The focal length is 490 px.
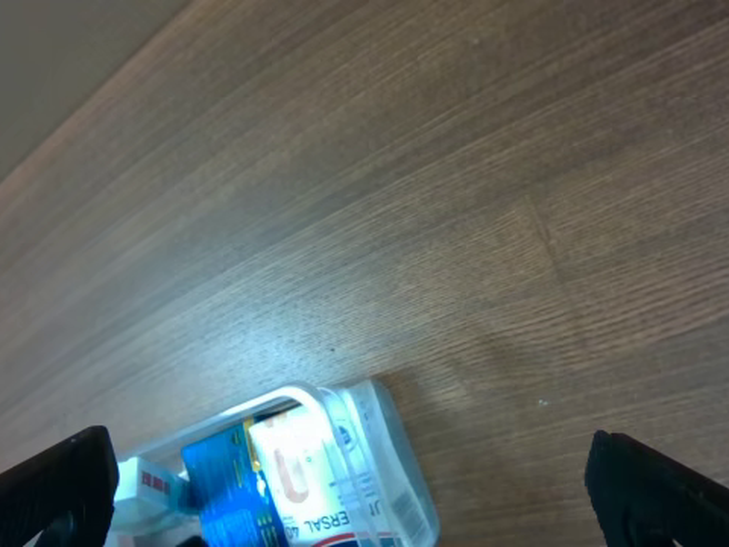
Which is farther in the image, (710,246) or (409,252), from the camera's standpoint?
(409,252)

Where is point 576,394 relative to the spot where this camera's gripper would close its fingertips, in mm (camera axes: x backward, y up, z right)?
(-179, -33, 118)

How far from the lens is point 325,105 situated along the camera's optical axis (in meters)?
0.353

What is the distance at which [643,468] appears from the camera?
79mm

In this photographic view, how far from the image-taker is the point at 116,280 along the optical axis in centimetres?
45.0

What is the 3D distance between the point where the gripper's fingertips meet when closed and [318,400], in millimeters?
209

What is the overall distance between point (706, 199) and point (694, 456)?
0.429 ft

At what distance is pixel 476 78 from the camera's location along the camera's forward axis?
0.304 meters

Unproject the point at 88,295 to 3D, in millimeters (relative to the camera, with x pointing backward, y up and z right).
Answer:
(-468, -21, -263)

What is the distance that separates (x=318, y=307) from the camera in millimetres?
351

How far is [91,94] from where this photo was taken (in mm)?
472

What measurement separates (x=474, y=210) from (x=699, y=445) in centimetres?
17.1

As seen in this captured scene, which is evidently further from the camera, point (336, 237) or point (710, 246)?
point (336, 237)

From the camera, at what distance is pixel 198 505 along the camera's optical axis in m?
0.346

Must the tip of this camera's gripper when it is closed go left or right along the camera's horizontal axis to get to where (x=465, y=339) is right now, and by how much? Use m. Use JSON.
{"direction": "right", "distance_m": 0.062}

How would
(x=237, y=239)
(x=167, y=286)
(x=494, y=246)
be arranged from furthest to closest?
(x=167, y=286) > (x=237, y=239) > (x=494, y=246)

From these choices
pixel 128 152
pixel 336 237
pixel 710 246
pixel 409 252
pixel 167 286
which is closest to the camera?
pixel 710 246

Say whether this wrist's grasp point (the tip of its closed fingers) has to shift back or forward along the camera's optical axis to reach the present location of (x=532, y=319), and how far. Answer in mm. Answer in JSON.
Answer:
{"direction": "forward", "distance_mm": 191}

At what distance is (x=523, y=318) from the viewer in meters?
0.288

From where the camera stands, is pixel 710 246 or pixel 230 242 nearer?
pixel 710 246

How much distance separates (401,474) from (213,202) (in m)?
0.251

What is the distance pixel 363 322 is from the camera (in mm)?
335

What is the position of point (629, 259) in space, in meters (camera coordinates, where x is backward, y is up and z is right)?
(-0.264, 0.008, 0.143)

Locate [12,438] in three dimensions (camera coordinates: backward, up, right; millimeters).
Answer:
(-519, -175, -373)

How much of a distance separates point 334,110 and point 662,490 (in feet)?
1.049

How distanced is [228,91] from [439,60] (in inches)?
6.95

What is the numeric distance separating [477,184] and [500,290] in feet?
0.218
